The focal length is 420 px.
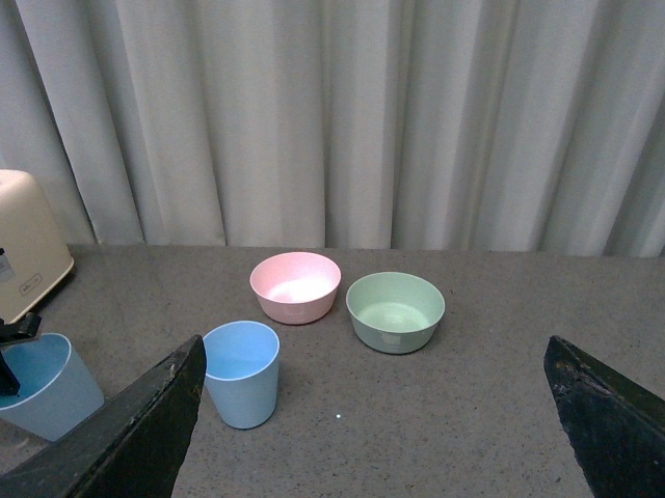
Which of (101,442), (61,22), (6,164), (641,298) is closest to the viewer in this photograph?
(101,442)

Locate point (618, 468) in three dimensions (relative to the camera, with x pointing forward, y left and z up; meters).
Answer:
(0.077, -0.054, -0.040)

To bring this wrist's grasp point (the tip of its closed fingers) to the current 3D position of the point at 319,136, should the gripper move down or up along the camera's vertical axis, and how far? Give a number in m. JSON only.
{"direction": "up", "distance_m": 0.200}

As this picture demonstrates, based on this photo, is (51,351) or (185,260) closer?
(51,351)

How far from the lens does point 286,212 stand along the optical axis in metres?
0.671

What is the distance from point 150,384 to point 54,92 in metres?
0.642

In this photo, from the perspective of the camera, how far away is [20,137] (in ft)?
2.000

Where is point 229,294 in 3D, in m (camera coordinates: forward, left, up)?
(0.594, 0.149, -0.058)

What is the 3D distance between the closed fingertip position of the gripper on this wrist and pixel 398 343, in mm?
384

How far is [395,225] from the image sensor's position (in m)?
0.724

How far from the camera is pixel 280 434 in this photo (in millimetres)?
397

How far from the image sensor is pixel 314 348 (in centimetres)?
49.9

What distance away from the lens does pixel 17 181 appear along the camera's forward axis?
52.8 centimetres

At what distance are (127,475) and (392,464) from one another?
349 millimetres

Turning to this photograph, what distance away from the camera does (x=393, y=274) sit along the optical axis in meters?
0.552

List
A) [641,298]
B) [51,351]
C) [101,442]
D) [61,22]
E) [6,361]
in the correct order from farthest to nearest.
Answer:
[641,298], [61,22], [51,351], [6,361], [101,442]

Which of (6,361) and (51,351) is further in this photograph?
(51,351)

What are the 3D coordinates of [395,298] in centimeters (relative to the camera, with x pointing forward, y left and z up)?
(55.7, -8.3, -6.0)

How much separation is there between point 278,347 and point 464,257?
40.9 cm

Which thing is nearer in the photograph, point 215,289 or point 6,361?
point 6,361

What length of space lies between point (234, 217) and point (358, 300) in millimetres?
285

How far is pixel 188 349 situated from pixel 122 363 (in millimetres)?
455

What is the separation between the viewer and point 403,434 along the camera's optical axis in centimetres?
39.7

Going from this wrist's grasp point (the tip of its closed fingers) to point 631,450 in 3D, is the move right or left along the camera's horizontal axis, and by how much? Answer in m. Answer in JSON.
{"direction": "right", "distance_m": 0.046}

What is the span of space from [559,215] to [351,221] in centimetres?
36.1

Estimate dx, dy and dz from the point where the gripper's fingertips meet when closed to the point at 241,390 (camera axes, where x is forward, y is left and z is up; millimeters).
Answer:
(259, 88, -97)

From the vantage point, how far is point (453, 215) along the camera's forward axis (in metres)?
0.693
